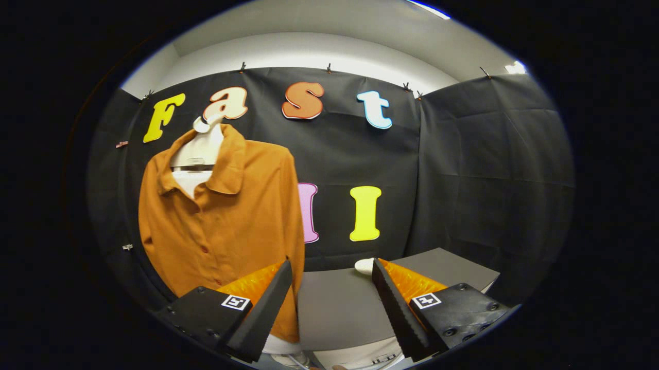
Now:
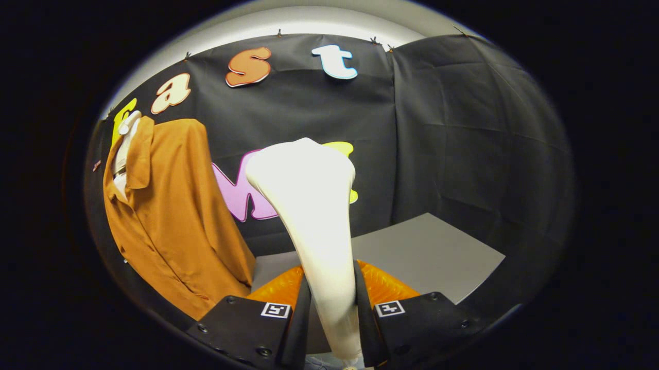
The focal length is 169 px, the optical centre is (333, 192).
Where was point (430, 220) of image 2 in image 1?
[441, 251]
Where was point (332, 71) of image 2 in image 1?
[372, 120]
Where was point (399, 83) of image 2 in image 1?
[424, 134]
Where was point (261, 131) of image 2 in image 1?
[308, 167]
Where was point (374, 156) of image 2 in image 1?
[397, 202]
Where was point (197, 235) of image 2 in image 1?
[277, 246]
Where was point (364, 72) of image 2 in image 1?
[397, 122]
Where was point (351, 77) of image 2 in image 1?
[386, 128]
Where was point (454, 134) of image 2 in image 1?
[465, 183]
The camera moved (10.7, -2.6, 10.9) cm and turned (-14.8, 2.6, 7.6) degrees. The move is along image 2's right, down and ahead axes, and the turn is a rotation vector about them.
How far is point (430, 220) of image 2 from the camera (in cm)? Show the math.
In image 1: (441, 251)
Lens distortion: too large to triangulate
Estimated depth ≈ 43.2 cm
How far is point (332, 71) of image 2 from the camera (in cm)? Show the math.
In image 1: (372, 120)
Lens distortion: too large to triangulate
Estimated depth ≈ 57.0 cm
